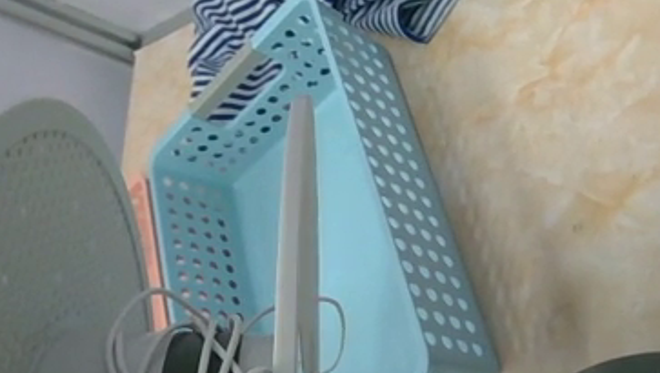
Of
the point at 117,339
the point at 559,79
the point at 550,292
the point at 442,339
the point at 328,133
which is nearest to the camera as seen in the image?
the point at 117,339

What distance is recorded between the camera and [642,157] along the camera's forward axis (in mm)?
434

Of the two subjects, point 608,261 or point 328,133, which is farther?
point 328,133

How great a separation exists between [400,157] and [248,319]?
7.80 inches

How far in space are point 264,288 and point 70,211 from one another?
0.439 m

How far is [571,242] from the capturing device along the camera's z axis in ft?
1.479

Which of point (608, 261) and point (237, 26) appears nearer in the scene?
point (608, 261)

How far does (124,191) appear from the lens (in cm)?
23.6

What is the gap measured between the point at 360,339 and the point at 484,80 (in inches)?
7.58

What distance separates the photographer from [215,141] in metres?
0.651

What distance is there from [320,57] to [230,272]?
7.30 inches

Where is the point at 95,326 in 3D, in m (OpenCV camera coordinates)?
(-0.064, 0.038, 0.212)

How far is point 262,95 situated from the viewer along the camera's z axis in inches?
24.47

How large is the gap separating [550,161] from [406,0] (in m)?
0.168

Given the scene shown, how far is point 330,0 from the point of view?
2.058 ft

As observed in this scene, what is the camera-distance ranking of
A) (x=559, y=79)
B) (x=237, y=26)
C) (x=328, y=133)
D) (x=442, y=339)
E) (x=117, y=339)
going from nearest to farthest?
(x=117, y=339) < (x=442, y=339) < (x=559, y=79) < (x=328, y=133) < (x=237, y=26)

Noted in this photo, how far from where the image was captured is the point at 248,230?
0.668m

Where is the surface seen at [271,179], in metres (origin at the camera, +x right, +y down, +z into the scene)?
(-0.049, -0.005, 0.662)

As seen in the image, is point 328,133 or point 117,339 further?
point 328,133

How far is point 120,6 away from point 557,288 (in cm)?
62.8

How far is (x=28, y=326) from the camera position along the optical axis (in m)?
0.177

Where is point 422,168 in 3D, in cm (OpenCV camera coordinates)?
(6.1, -1.1, 53.2)

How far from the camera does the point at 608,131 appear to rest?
45.3 centimetres
